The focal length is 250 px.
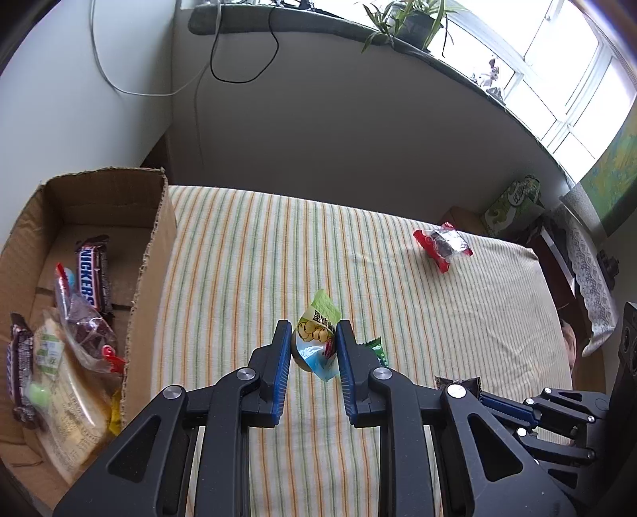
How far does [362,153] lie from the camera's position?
608mm

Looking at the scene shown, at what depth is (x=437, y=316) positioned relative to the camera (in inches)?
8.84

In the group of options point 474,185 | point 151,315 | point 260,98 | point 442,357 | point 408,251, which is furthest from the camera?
point 474,185

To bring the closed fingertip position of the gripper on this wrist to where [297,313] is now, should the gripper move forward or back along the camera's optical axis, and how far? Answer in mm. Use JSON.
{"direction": "forward", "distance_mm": 60}

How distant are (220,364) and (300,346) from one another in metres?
0.090

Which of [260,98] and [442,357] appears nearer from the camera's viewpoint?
[442,357]

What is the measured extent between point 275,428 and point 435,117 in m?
0.705

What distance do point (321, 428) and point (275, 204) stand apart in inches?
8.13

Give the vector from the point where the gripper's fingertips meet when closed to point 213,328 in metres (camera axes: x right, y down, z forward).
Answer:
(-0.074, 0.013, 0.035)

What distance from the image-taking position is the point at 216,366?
0.152m

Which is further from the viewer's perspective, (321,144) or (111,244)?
(321,144)

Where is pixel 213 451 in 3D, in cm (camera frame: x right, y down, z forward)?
(-2.4, 4.5, 4.2)

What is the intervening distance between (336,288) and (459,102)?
61.9 cm

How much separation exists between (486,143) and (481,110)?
4.88 inches

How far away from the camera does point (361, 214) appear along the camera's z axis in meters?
0.267

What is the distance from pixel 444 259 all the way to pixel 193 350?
247 mm

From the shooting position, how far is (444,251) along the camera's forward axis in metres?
0.234

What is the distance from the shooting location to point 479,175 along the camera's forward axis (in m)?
0.657

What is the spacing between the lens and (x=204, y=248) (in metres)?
0.197

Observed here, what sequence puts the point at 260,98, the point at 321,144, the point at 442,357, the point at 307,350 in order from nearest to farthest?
the point at 307,350 → the point at 442,357 → the point at 260,98 → the point at 321,144

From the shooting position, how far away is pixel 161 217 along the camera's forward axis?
0.133 metres

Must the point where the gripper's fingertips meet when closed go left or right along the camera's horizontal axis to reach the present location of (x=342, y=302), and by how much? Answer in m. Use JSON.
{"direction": "right", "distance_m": 0.024}

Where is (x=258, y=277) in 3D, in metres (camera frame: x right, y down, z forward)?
(-0.045, 0.011, 0.196)

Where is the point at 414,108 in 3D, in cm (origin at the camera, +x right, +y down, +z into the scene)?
(25.1, -39.0, 48.3)

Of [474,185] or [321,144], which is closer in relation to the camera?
[321,144]

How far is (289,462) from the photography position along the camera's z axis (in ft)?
0.421

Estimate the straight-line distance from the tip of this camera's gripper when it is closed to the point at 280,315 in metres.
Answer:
0.061
